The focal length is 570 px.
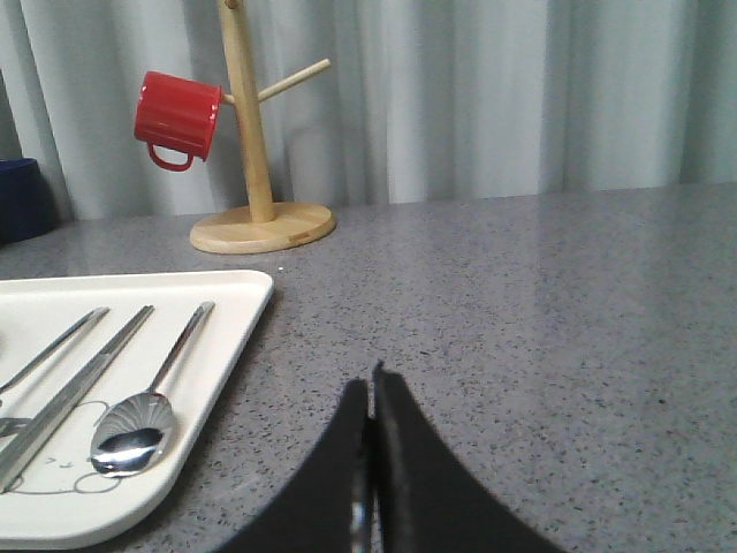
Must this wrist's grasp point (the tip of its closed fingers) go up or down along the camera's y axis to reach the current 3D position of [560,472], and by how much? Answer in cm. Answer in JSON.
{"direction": "down", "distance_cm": 5.7}

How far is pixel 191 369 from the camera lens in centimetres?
34.1

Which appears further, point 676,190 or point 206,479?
point 676,190

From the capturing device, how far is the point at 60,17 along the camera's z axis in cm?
62.8

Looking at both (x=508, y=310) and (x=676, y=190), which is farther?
(x=676, y=190)

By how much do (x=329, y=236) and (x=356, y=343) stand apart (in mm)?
223

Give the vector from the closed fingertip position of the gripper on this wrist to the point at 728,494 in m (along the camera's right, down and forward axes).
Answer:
(0.140, 0.059, 0.108)

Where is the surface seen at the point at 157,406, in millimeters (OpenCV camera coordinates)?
(-104, 71, 285)

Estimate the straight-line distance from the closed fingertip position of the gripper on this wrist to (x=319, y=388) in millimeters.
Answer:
203

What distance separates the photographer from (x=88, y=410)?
308 millimetres

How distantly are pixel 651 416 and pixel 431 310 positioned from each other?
157 mm

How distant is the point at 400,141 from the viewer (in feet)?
2.102

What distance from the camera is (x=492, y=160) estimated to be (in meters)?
0.654

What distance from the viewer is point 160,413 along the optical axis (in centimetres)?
28.2

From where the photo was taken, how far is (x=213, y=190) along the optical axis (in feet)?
2.233

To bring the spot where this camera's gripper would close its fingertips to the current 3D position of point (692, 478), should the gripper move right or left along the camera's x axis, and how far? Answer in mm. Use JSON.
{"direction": "right", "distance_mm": 131}

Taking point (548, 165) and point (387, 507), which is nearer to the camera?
point (387, 507)

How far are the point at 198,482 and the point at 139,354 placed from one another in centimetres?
13.7

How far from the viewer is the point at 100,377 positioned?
13.38 inches

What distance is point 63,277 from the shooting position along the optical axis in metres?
0.506

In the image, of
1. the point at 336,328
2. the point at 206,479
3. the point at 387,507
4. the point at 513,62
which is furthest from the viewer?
the point at 513,62

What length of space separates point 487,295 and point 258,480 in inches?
8.81

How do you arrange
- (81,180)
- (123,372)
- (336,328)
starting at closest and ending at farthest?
(123,372), (336,328), (81,180)

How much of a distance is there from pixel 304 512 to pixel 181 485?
0.207 metres

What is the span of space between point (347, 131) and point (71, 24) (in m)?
0.324

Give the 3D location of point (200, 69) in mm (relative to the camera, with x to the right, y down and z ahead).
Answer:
(-180, -212, 627)

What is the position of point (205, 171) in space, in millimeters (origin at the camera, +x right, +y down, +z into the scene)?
(-188, -109, 672)
